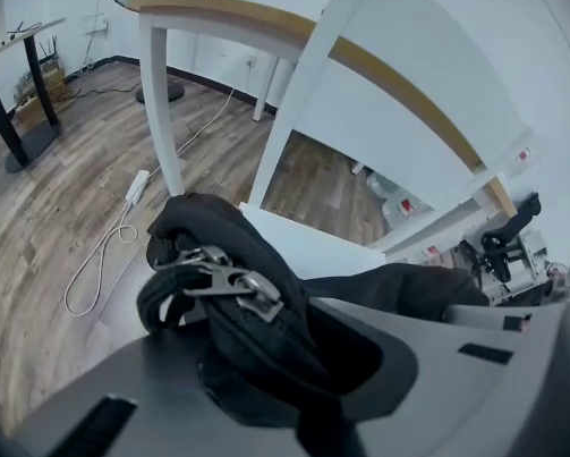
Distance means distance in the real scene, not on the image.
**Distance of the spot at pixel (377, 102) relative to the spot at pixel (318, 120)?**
about 7.8 cm

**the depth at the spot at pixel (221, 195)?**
about 88.3 cm

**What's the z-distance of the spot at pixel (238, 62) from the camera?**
about 112.3 cm

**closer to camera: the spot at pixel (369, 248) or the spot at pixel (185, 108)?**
the spot at pixel (369, 248)

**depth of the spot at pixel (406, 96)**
about 14.0 cm

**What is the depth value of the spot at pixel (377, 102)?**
about 15.7 cm

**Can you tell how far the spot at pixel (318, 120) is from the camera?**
about 19.3 cm

